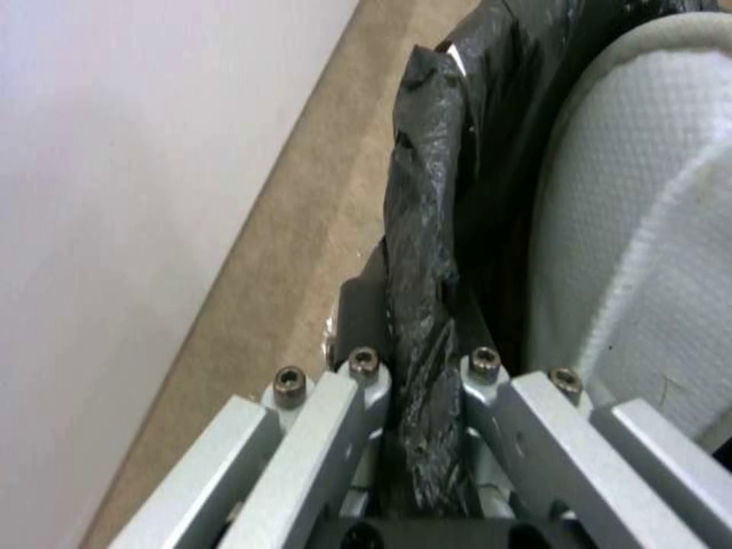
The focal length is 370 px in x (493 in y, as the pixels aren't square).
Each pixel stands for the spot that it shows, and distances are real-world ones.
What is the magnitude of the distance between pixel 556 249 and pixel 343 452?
0.376 feet

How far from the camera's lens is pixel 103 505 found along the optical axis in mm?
450

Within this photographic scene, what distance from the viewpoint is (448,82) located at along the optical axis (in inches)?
4.64

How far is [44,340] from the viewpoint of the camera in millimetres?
341

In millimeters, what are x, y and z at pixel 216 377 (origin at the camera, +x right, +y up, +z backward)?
(-205, -111, -523)

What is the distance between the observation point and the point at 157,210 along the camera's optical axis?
0.44 meters

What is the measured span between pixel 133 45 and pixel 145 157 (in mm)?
85

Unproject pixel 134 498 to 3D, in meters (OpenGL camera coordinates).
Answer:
(-0.281, -0.210, -0.455)

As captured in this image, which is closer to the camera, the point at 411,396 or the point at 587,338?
the point at 411,396

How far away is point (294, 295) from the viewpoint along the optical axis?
23.25 inches

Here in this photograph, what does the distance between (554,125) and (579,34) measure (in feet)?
0.09

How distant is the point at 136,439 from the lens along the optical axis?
0.48 m

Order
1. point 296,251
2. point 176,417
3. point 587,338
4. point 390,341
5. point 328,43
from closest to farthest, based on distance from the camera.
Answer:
point 390,341, point 587,338, point 176,417, point 296,251, point 328,43

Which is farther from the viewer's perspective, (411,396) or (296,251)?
(296,251)

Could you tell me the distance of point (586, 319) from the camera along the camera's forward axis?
0.454 feet

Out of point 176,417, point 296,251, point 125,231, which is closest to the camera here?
point 125,231

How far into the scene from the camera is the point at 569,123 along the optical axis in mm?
142

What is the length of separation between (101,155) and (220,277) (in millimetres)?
253

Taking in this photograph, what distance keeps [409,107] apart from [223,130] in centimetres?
48.0

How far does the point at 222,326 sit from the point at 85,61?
30.7 centimetres

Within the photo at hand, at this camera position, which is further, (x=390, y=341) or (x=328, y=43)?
(x=328, y=43)

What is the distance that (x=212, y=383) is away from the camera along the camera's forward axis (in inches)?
20.44

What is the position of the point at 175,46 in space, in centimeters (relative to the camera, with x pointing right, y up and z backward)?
(-21.0, 18.9, -41.7)
